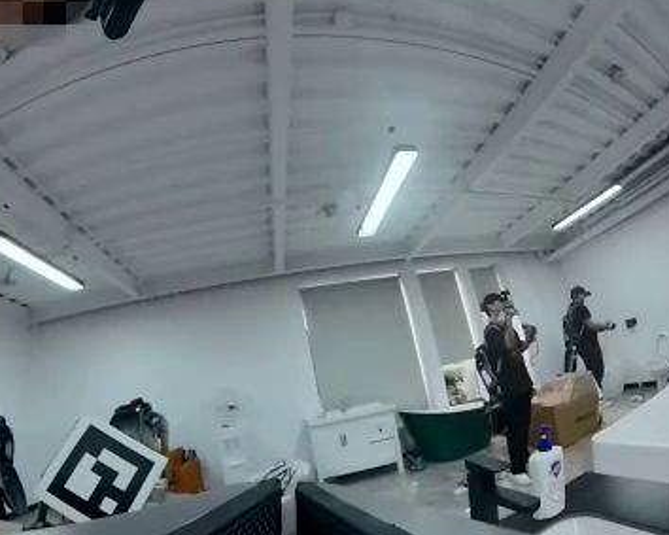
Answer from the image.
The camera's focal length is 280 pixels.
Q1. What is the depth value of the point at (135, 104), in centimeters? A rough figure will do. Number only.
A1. 145

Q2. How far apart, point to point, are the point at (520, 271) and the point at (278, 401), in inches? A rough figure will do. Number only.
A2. 177

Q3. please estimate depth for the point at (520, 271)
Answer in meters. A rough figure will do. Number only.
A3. 4.68

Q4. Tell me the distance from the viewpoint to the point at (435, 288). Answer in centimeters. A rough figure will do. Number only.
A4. 436

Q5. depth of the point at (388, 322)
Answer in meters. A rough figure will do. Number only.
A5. 3.93

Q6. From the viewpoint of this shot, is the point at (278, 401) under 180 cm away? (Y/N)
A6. N

